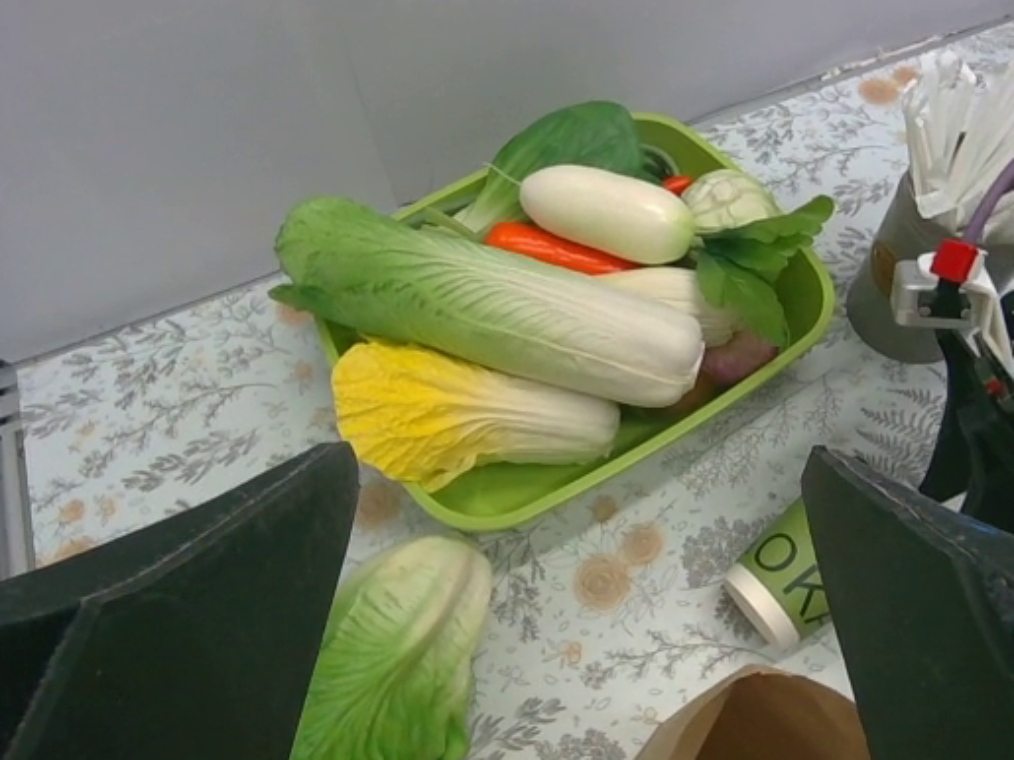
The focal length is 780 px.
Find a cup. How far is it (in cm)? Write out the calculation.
Position in the image: (774, 579)
Edges: (757, 539), (823, 617)
Size in pixels = sqrt((823 - 757)**2 + (617 - 539)**2) = 102 px
Physical size ~ 6.2 cm
Distance = focal length * physical size / size in pixels = 780 * 6.2 / 102 = 47.4 cm
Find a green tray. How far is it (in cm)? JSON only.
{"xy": [495, 497], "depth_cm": 57.1}
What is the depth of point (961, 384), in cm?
44.9
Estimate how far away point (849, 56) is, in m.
0.815
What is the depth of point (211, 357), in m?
0.653
